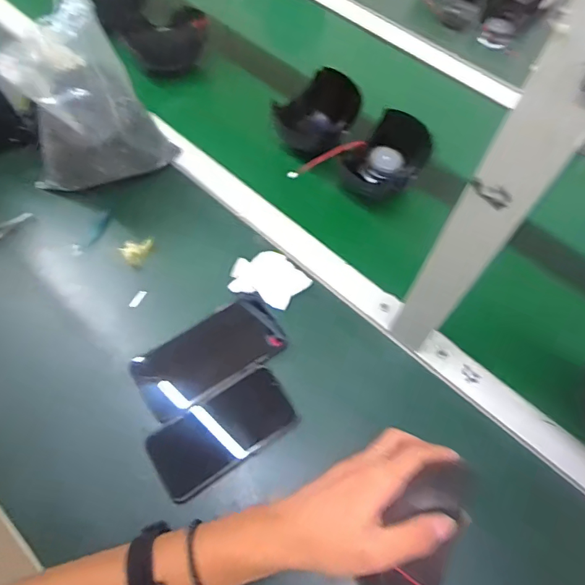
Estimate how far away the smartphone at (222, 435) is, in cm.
45.9
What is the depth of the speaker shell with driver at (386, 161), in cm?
62.2
